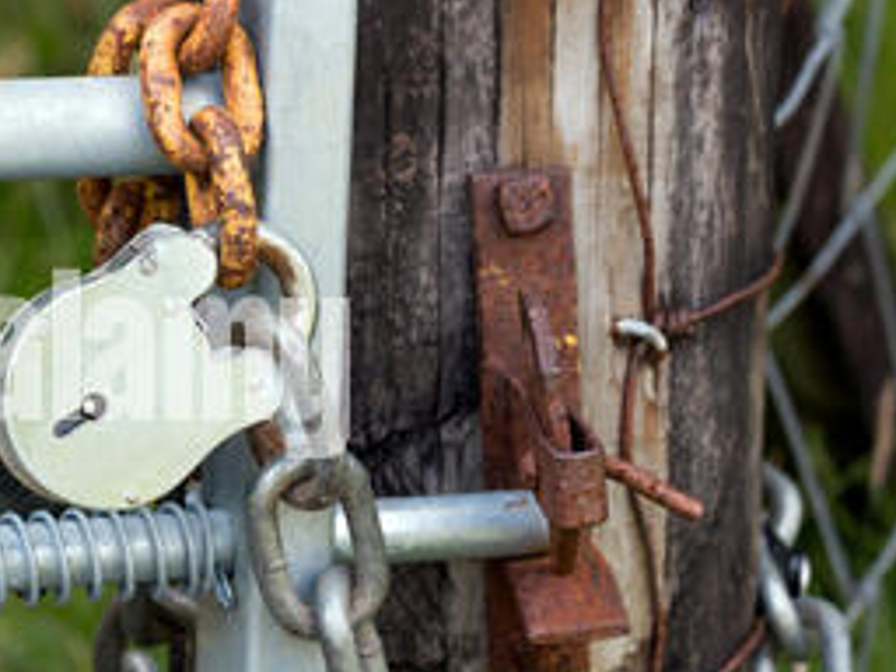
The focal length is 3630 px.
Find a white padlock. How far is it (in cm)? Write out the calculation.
Pixel: (124, 379)
Edge pixels: (5, 460), (295, 257)
Span in pixels = √((295 − 5)² + (460 − 257)²) = 354 px
Physical span ≈ 10.2 cm
Depth = focal length × physical span ÷ span in pixels = 3630 × 10.2 ÷ 354 = 104.6 cm
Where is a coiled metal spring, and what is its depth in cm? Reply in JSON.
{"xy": [15, 558], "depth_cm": 108.0}
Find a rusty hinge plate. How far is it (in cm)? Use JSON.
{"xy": [540, 428], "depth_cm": 112.8}
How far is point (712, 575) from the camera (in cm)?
123.0
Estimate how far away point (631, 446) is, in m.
1.186
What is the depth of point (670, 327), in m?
1.182
